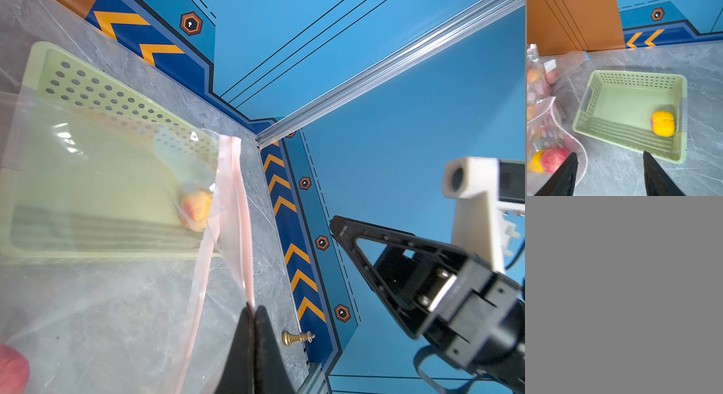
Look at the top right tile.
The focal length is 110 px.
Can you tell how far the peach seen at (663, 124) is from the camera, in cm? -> around 31.3 cm
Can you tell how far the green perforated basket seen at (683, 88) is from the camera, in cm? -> around 31.0 cm
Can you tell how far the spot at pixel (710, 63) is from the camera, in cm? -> around 41.9 cm
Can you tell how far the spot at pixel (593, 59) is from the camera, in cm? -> around 53.2 cm
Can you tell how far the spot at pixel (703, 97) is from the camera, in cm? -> around 37.6 cm
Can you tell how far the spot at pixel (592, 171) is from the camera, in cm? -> around 33.7 cm
